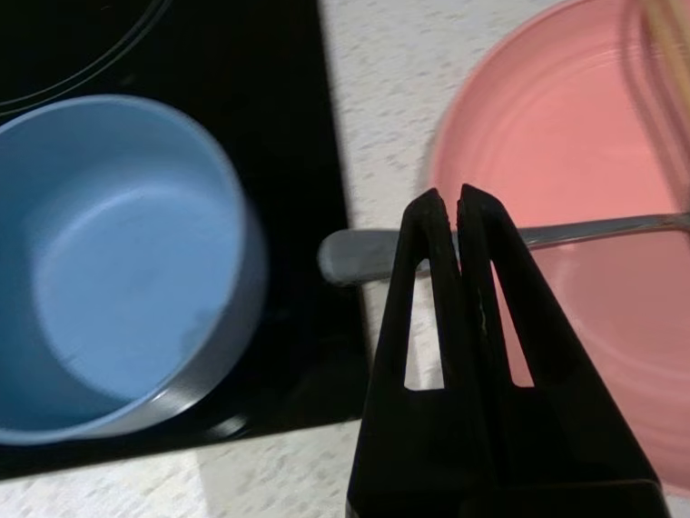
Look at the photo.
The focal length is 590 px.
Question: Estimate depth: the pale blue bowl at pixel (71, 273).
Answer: 25.7 centimetres.

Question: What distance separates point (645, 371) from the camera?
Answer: Roughly 21.0 centimetres.

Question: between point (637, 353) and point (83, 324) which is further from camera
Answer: Point (83, 324).

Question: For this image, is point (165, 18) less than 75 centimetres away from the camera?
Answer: Yes.

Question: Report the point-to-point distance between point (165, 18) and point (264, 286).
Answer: Looks like 16.2 centimetres.

